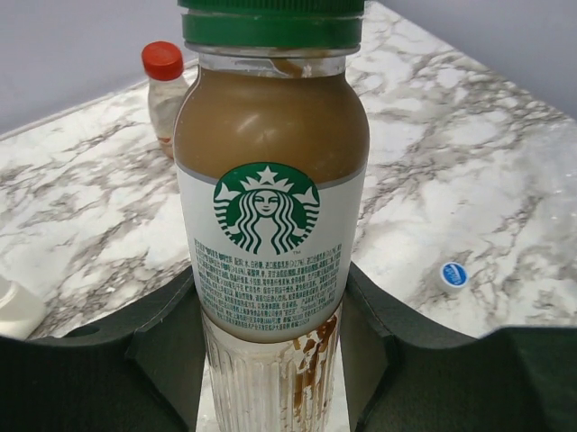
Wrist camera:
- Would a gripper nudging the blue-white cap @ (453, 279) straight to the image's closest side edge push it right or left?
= right
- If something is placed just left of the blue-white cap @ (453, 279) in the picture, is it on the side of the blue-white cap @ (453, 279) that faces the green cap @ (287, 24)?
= yes
